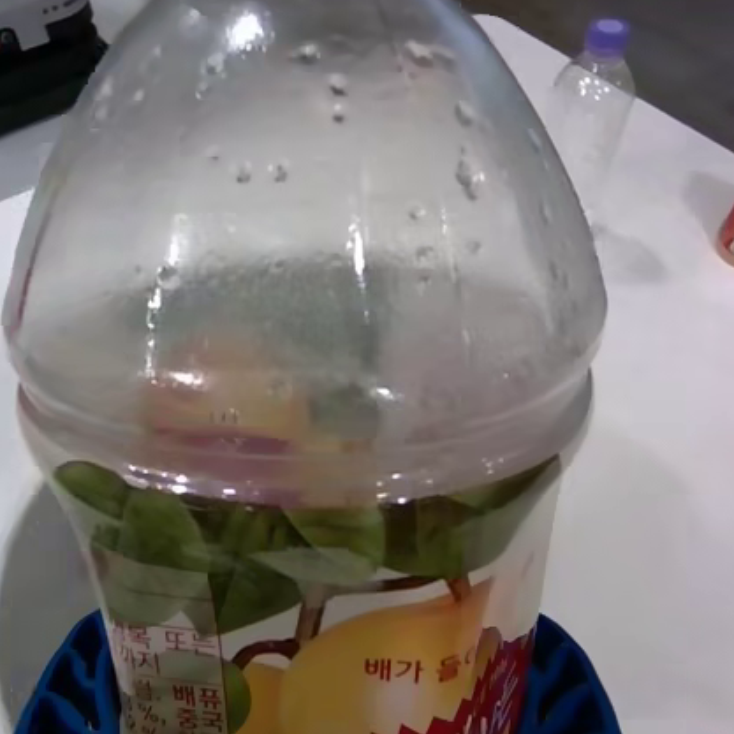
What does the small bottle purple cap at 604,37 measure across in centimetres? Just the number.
3.0
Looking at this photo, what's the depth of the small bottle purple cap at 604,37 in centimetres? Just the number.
51.5
